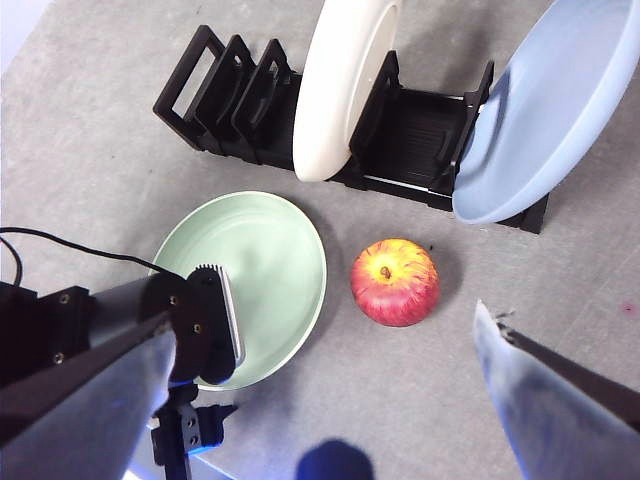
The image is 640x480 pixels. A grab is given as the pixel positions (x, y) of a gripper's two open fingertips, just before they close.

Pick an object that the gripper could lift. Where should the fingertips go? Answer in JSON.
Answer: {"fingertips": [[352, 315], [442, 256]]}

